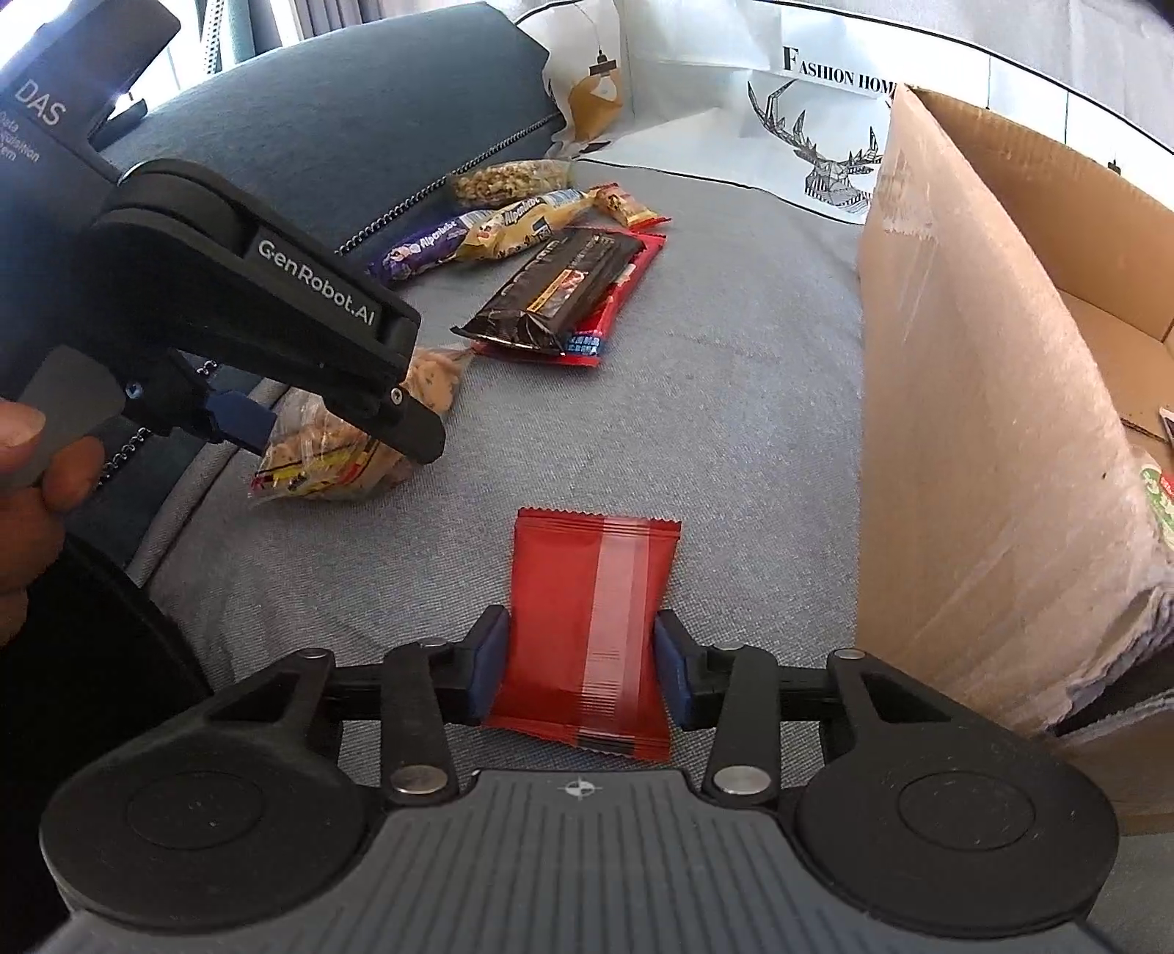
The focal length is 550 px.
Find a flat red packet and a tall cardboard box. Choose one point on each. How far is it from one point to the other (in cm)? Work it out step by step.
Flat red packet: at (587, 601), depth ≈ 14.1 cm
Tall cardboard box: at (976, 366), depth ≈ 10.4 cm
Offset in the image plane ≈ 11.0 cm
Depth offset = 14.1 − 10.4 = 3.7 cm
Straight-line distance = √(offset in the image plane² + depth offset²) = √(11.0² + 3.7²) = 11.6 cm
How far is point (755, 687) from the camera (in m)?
0.080
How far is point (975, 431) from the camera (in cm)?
10.2
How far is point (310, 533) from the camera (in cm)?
20.6
